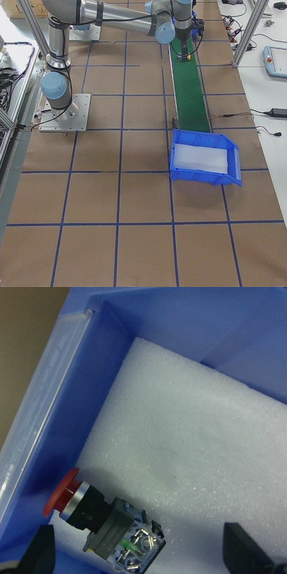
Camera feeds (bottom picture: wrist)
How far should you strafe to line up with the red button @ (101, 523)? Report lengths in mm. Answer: That's 22 millimetres to the left.
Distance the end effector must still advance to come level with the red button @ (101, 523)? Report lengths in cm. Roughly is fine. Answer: The red button @ (101, 523) is 2 centimetres ahead.
